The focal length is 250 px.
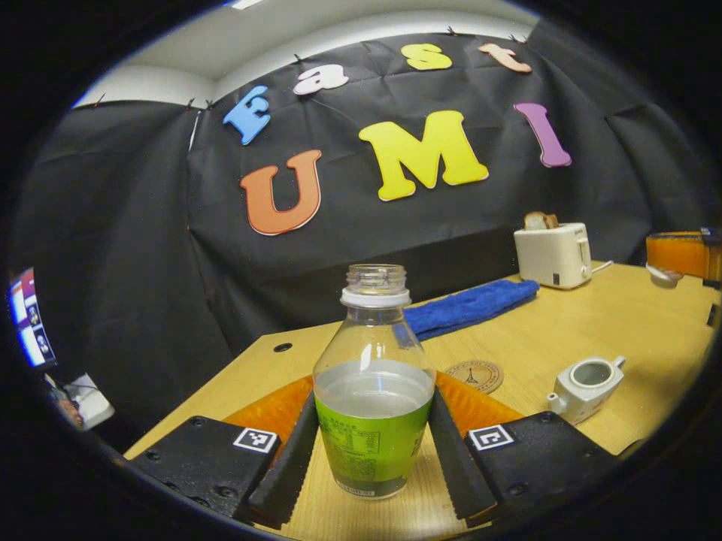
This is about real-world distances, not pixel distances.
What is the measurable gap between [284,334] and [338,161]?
1.871ft

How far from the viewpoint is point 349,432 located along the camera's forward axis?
9.0cm

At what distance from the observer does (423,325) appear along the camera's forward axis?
1.344 ft

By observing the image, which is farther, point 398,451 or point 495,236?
point 495,236

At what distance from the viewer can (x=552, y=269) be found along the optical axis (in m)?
0.417

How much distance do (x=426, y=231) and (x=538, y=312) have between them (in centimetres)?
35.9

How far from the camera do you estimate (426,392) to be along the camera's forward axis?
9.5 cm

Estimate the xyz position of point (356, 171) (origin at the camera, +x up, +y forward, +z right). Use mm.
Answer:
(308, 610, -14)

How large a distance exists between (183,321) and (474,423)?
30.96 inches

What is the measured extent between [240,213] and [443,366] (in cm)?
73.1

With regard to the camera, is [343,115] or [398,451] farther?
[343,115]

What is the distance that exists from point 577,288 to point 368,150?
0.665 metres

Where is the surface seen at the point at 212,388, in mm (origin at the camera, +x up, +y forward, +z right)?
(-251, 340, -286)

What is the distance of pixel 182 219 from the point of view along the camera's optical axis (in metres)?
0.658

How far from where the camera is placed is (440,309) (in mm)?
461

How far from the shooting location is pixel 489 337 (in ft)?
1.082

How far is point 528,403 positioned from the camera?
16.2cm

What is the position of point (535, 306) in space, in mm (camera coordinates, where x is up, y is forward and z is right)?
(-79, 373, 336)

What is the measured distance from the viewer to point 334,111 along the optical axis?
1.957ft

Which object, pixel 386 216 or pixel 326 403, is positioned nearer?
pixel 326 403

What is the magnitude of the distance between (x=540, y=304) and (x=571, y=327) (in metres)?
0.126
